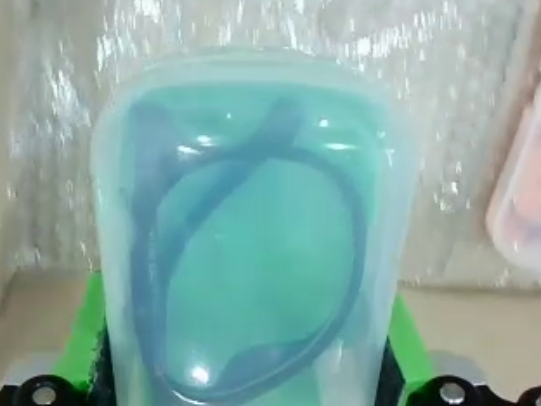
Prompt: What's the camera's distance to the teal-green case near (243, 245) (mm)? A rough figure will do. Leave out the unit. It may not be in the frame, in which case answer "unknown".
Response: 106

Prompt: Tell me the distance from the camera to point (444, 398). Report lengths in mm. A rough figure will do. Leave out the unit.
Response: 103

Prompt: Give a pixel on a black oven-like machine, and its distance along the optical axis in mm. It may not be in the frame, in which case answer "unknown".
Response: unknown

Prompt: Please tell me the depth of point (430, 340) as seen from the camera. Report lengths in mm. A rough figure will do. Leave out the unit.
Response: 288

